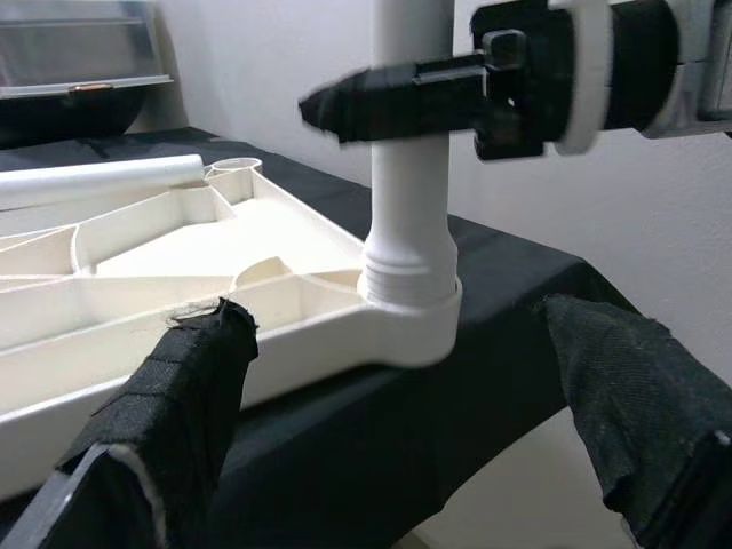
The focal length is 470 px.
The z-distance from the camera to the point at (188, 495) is 7 cm.
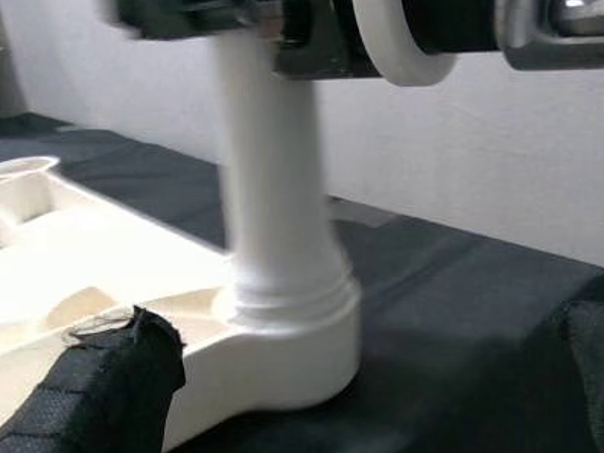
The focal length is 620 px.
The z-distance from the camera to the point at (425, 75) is 18 cm.
